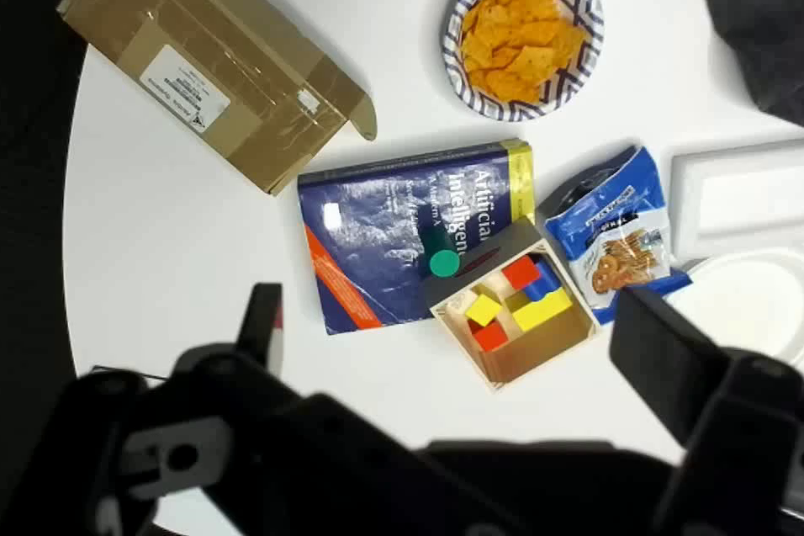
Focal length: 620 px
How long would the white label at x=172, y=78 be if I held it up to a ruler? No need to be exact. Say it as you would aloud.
Seventy-seven millimetres
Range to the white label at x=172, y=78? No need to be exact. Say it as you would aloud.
Five hundred eighty millimetres
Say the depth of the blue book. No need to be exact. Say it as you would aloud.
Six hundred thirty-nine millimetres
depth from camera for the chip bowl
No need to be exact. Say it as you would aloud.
Five hundred eighty millimetres
